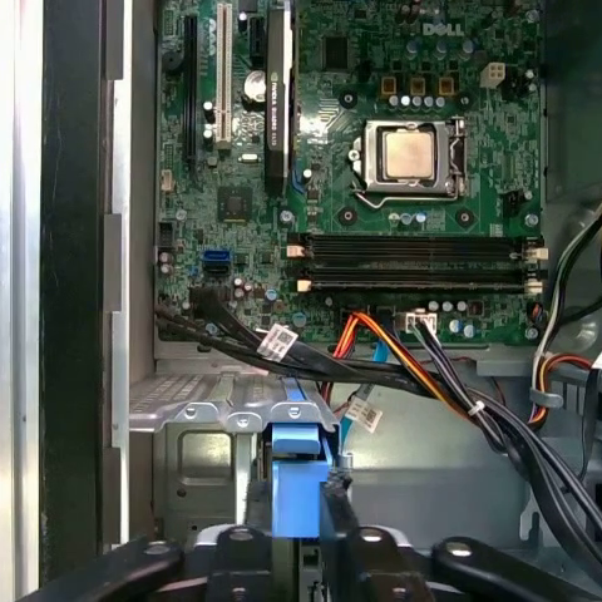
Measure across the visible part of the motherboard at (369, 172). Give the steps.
Physical span: about 24.7 cm
Edge pixels: (158, 172), (542, 172)
Span in pixels = 542 - 158 = 384 px
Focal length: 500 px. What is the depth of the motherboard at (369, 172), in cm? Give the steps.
Distance = focal length * physical span / span in pixels = 500 * 24.7 / 384 = 32.2 cm
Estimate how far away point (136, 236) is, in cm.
25.8
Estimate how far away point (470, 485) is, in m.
0.33
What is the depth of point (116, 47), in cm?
16.1
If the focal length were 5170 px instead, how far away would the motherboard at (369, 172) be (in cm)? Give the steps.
Distance = focal length * physical span / span in pixels = 5170 * 24.7 / 384 = 332.5 cm
